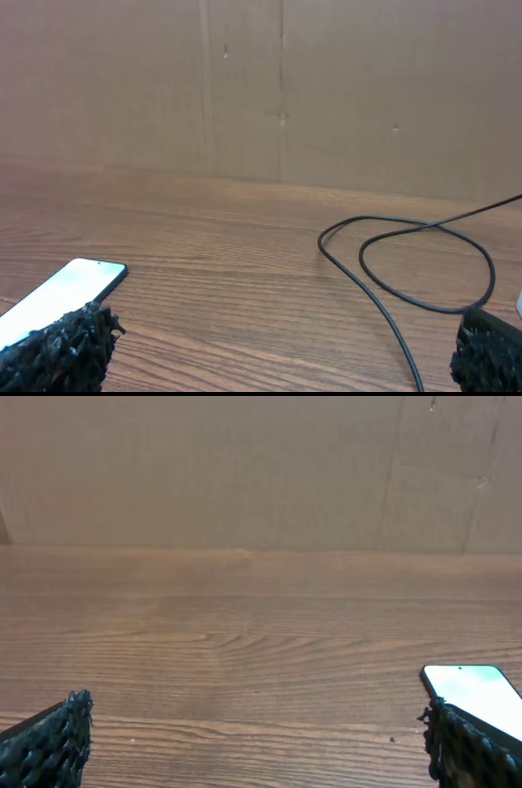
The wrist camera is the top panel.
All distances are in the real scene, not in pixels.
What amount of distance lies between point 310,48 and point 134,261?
15.98 inches

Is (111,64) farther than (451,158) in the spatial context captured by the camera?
Yes

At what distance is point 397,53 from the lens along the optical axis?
515 mm

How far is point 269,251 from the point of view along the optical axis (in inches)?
17.89

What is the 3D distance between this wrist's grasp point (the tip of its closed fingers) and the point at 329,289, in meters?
0.304

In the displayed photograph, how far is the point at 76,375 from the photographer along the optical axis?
8.5 cm

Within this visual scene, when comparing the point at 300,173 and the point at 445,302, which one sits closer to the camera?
the point at 445,302

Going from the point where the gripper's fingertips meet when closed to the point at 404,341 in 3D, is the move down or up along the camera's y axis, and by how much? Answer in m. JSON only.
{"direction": "down", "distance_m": 0.098}

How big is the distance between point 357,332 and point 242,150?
41.2 cm

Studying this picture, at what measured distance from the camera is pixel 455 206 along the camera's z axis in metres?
0.546

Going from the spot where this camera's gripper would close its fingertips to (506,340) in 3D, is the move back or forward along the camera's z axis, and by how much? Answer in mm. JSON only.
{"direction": "back", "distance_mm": 23}

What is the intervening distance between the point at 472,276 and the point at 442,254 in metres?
0.048

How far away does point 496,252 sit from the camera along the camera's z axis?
427mm

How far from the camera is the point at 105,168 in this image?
0.749m

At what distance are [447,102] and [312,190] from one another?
10.09 inches

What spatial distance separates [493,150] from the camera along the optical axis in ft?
1.705

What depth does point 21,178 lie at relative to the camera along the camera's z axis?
27.97 inches

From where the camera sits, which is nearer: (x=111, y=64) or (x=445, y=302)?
(x=445, y=302)

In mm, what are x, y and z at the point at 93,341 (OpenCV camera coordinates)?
(-40, 35, 89)

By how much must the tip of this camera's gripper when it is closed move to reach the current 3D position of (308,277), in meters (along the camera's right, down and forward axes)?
(0.047, 0.059, 0.305)

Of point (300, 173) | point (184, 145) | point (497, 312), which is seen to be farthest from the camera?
point (184, 145)

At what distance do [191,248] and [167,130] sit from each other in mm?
309

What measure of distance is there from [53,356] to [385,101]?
55.9 centimetres

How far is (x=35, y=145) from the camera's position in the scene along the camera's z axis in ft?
2.645

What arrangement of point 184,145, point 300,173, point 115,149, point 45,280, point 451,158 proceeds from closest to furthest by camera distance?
point 45,280 < point 451,158 < point 300,173 < point 184,145 < point 115,149

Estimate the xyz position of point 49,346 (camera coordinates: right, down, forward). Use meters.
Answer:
(-0.042, 0.030, 0.074)

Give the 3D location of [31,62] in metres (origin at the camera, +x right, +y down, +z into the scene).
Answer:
(-0.452, -0.264, 0.729)
